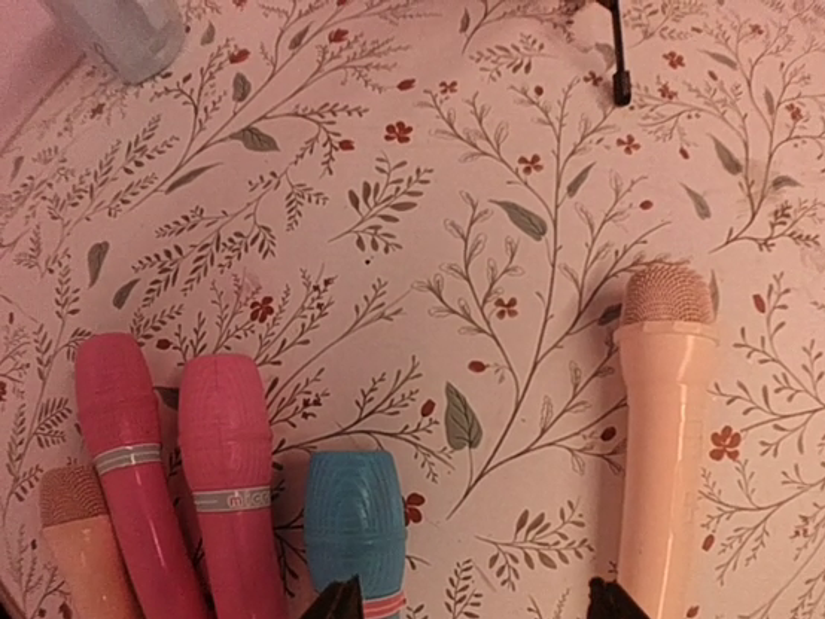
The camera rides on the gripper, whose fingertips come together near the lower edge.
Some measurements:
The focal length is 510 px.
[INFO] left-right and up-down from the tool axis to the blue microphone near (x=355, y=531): 47 mm left / 60 mm down
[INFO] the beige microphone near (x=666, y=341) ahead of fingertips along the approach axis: 124 mm
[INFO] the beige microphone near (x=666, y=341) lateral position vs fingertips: 81 mm right
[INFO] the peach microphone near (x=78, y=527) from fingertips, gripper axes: 190 mm left / 69 mm down / 66 mm forward
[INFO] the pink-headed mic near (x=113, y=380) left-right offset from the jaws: 175 mm left
